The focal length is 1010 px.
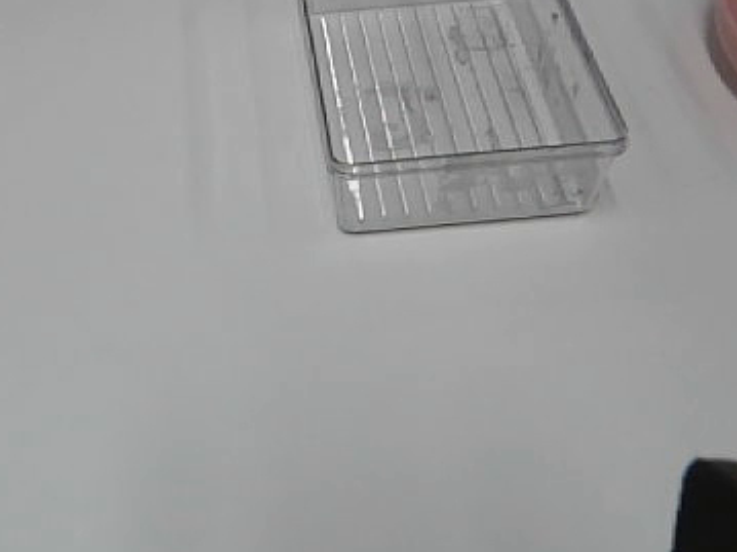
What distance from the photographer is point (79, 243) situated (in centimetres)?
47.0

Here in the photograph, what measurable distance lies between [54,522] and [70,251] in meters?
0.139

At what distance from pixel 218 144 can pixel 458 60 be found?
0.146 metres

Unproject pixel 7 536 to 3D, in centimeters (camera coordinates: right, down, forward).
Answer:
(-13.7, 9.9, 37.5)

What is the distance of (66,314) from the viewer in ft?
1.454

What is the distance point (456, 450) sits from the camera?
41.1 cm

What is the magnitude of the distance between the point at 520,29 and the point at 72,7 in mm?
260

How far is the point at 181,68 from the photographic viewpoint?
0.555m

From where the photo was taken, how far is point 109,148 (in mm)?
512

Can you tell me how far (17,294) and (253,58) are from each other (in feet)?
0.652

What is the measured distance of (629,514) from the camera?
0.397 meters

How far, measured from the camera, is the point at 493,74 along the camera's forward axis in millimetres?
561

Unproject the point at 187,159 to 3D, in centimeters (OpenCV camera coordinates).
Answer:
(-9.2, -6.0, 51.1)

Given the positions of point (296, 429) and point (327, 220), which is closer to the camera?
point (296, 429)

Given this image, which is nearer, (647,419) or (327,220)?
(647,419)

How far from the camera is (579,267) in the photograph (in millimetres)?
477

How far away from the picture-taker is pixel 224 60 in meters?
0.562

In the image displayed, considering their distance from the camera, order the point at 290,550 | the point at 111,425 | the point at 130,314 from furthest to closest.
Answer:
the point at 130,314
the point at 111,425
the point at 290,550

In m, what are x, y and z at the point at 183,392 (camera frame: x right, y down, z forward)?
(-0.078, 0.049, 0.420)

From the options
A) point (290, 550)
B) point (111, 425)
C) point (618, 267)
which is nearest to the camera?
point (290, 550)

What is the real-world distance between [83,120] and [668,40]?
32.5 centimetres

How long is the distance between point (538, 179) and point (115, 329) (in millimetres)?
204

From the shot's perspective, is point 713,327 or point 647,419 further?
point 713,327
